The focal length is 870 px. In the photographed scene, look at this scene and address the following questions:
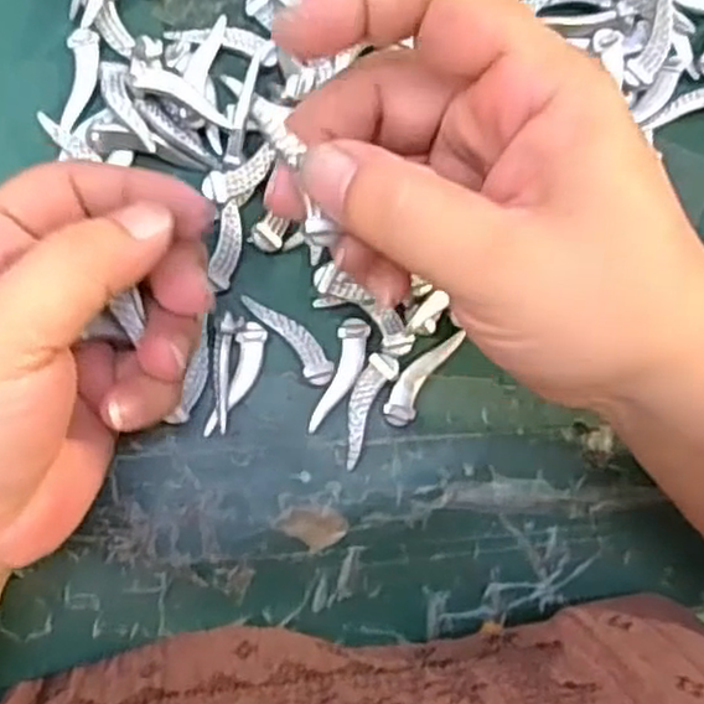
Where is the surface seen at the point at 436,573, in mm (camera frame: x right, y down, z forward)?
(28, 73, 285)

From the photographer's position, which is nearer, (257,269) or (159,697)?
(159,697)

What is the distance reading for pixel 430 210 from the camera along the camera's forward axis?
19.2 centimetres

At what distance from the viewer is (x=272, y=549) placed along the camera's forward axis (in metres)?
0.279

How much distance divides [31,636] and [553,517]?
17.2cm

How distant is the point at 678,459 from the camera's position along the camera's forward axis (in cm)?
23.1

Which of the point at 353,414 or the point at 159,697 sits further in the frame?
the point at 353,414

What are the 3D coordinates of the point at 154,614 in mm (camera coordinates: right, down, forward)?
(-63, 84, 274)

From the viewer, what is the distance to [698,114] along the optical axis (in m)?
0.306

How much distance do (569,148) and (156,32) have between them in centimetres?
16.7

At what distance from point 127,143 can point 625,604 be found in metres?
0.210

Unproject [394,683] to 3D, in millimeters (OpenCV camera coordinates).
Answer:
(11, 86, 225)

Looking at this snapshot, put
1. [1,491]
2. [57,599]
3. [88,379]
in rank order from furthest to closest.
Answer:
1. [57,599]
2. [88,379]
3. [1,491]

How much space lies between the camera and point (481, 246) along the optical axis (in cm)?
18.9

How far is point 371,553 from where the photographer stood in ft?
0.926

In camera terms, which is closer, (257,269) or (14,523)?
(14,523)

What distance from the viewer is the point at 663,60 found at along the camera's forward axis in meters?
0.295

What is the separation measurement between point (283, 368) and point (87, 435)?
0.071 metres

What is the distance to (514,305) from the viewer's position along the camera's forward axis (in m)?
0.192

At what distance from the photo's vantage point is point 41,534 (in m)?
0.223

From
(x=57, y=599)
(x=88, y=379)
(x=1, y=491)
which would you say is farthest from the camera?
(x=57, y=599)

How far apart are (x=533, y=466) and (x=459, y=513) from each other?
0.098 feet
